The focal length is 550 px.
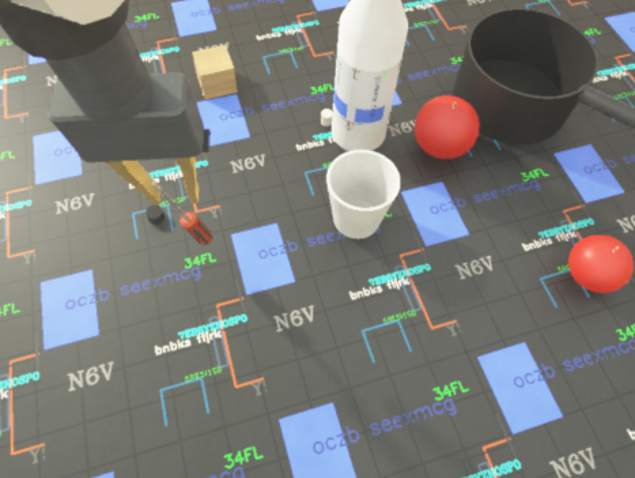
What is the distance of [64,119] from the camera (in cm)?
36.1

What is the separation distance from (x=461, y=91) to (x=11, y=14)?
2.033 ft

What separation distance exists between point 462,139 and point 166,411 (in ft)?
1.540

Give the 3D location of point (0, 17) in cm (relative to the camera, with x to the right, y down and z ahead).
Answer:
(-15.5, -10.9, 26.1)

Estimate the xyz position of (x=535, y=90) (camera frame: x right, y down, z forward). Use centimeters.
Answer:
(32.2, -22.0, 80.4)

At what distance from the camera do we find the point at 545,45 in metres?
0.788

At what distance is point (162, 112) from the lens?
0.361 meters

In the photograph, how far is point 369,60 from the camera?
23.58 inches

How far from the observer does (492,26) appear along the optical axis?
77.0 centimetres

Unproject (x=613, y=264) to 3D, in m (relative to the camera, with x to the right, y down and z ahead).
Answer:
(0.325, 0.027, 0.608)

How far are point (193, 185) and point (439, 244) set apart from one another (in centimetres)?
33.4

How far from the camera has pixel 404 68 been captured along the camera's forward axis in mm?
824

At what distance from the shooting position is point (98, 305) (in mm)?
630

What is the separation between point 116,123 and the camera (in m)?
0.354

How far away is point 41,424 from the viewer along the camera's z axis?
568 millimetres
